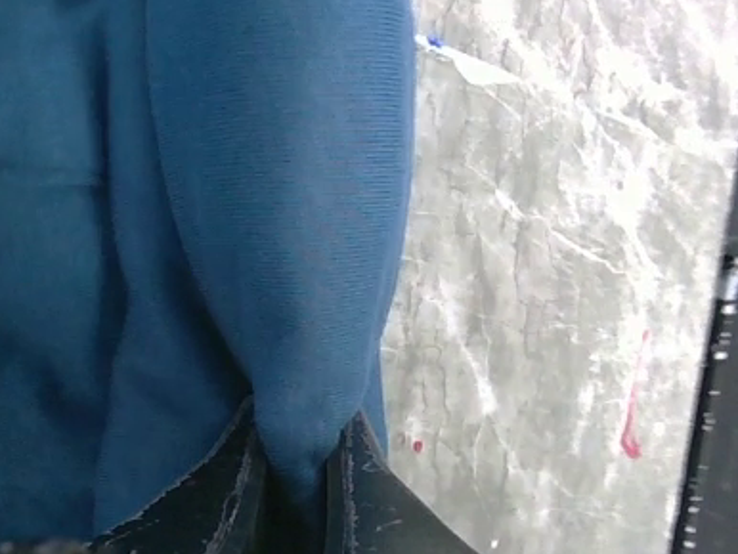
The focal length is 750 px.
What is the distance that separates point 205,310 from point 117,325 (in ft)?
0.058

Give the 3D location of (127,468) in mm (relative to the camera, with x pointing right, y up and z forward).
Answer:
(-46, -36, 138)

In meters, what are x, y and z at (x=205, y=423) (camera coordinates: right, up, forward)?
(-0.031, -0.027, 0.138)

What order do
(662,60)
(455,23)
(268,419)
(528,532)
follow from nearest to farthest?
(268,419) → (455,23) → (528,532) → (662,60)

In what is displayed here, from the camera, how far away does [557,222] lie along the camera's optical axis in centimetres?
21.3

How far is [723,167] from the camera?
0.253 meters

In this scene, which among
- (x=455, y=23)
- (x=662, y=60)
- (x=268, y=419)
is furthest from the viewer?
(x=662, y=60)

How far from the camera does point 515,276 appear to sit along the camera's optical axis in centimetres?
20.5

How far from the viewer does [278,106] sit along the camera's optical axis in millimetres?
115

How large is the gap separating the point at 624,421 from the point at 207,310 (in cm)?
15.0

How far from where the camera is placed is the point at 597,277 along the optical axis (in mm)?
223

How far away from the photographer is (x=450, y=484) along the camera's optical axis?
196 millimetres

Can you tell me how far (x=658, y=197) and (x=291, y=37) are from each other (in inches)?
6.21

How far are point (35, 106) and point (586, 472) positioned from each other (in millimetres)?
179

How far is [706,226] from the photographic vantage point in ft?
0.819

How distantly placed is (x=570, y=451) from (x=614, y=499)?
2.8 cm

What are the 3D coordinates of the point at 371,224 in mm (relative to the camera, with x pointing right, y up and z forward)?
(0, 8, 120)

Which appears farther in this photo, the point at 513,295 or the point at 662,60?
the point at 662,60

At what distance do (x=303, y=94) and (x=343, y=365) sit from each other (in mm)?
42

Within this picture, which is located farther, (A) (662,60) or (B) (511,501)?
(A) (662,60)

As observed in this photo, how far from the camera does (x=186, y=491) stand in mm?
94

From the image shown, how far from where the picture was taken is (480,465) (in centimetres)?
20.1
